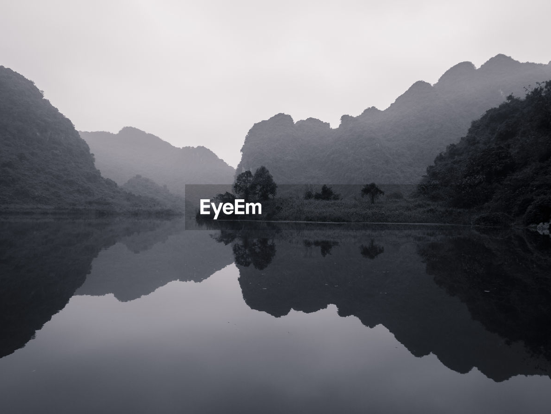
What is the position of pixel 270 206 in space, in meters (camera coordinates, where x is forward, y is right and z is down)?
(45.15, -0.79, -0.05)

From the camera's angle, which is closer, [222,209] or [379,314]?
[379,314]

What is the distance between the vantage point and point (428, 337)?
4.11 metres

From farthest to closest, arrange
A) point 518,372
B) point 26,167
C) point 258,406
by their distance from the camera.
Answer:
point 26,167 > point 518,372 > point 258,406

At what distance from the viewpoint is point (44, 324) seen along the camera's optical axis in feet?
14.6

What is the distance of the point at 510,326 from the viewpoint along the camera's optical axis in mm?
4440

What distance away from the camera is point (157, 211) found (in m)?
73.6

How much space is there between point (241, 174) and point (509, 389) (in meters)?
47.7

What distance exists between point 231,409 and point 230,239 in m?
15.4

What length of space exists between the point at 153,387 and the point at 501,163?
1643 inches

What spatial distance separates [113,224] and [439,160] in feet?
172

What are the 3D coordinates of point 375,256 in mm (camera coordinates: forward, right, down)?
(11031, 3750, 1846)

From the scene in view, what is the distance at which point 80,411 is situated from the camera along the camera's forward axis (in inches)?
96.4

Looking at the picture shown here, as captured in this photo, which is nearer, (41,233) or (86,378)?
(86,378)

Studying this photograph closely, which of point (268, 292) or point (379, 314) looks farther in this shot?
point (268, 292)

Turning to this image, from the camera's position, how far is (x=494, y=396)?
283cm

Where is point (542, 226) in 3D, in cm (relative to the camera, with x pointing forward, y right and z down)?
(2302, 2076, 153)

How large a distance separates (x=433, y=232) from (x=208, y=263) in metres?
19.4

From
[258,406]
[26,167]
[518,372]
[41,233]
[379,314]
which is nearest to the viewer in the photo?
[258,406]

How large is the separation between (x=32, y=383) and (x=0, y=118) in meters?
96.3

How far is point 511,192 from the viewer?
100.0ft

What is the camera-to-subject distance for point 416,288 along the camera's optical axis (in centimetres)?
668

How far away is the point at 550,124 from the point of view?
30.4 meters
